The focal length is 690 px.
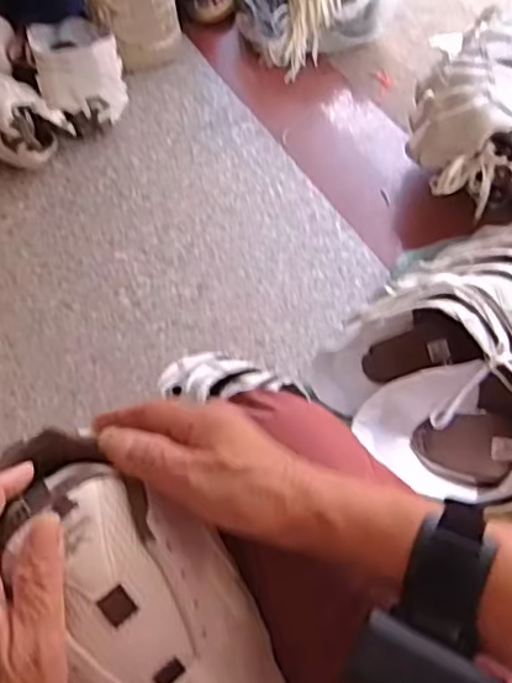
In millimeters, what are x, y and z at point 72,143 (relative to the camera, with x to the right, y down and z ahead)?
(-334, -360, 1256)

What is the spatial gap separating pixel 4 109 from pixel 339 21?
67.3 centimetres

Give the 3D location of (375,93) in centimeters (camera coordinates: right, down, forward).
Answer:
(23.9, -49.6, 134.8)

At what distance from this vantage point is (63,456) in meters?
0.414

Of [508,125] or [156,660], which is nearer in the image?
[156,660]

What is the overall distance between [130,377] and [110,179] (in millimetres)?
404

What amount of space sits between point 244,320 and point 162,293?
0.455 ft

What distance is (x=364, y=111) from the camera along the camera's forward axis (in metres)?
1.304

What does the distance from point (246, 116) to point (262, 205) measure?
0.233 meters

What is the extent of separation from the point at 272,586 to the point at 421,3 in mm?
1565

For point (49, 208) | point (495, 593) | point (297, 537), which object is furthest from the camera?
point (49, 208)

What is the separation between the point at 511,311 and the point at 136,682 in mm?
648

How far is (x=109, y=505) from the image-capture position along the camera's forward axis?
0.378m

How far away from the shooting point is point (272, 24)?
135.7cm

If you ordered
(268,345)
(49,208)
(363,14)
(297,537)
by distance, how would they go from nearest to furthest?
(297,537), (268,345), (49,208), (363,14)

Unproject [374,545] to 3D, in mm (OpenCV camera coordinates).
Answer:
(58, 99, 341)

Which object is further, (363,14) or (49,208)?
(363,14)

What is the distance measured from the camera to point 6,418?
0.962 m

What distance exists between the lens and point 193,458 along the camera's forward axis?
370 millimetres

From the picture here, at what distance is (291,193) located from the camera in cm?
117.5

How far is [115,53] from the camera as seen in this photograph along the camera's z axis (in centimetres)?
126.9

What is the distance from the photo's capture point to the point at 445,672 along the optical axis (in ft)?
1.063

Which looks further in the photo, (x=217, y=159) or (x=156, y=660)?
(x=217, y=159)
